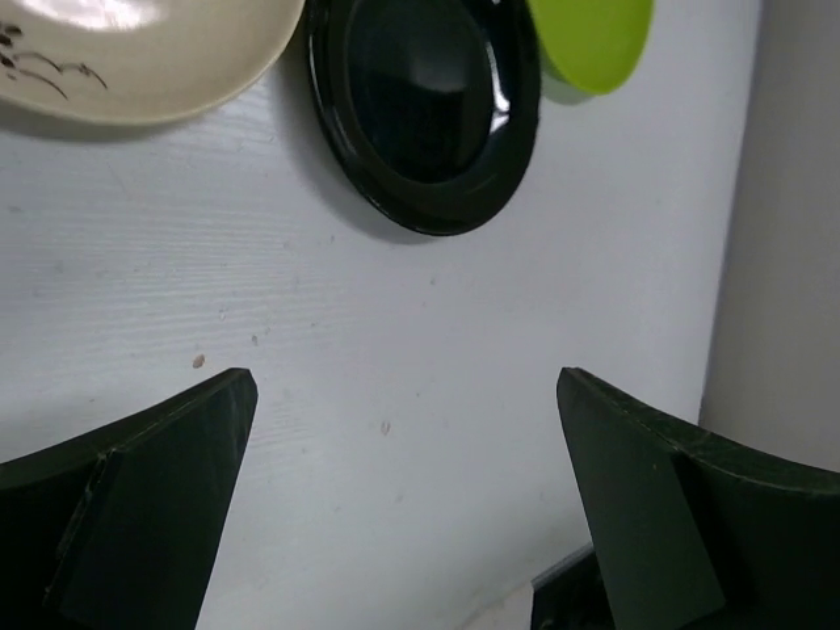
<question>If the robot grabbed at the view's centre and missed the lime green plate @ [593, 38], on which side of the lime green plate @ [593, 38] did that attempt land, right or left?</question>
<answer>left</answer>
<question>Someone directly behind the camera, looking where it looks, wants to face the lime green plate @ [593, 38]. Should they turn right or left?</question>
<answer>right</answer>
